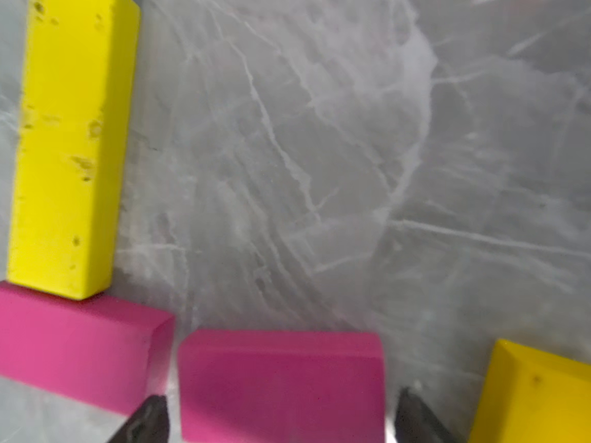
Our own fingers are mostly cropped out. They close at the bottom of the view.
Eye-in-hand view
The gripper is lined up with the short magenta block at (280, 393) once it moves 0.003 m right and 0.006 m up.
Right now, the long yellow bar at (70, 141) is 0.096 m from the gripper tips.
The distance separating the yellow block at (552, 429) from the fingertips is 0.071 m.
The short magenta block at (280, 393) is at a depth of 0.094 m.
